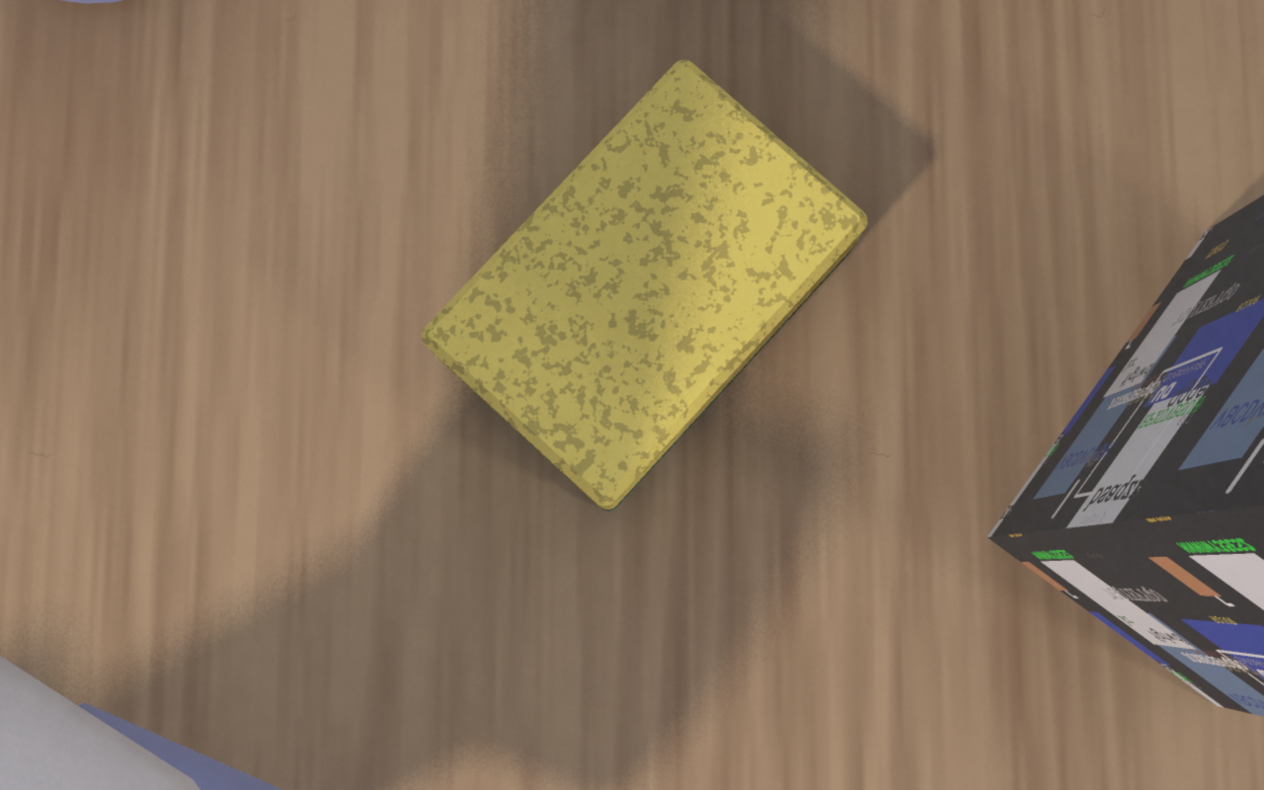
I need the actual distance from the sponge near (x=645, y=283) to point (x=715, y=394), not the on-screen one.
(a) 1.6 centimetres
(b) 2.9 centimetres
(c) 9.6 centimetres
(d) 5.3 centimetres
(b) 2.9 centimetres
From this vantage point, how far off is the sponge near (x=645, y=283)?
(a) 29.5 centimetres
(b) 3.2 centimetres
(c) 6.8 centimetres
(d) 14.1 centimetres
(a) 29.5 centimetres
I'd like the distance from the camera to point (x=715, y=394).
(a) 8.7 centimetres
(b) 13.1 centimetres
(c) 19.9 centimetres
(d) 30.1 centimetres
(d) 30.1 centimetres
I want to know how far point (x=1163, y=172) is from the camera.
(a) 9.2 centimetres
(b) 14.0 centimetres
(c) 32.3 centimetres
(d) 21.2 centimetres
(c) 32.3 centimetres
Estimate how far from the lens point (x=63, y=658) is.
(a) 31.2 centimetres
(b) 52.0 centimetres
(a) 31.2 centimetres
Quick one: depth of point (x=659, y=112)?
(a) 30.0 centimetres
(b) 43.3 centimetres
(a) 30.0 centimetres
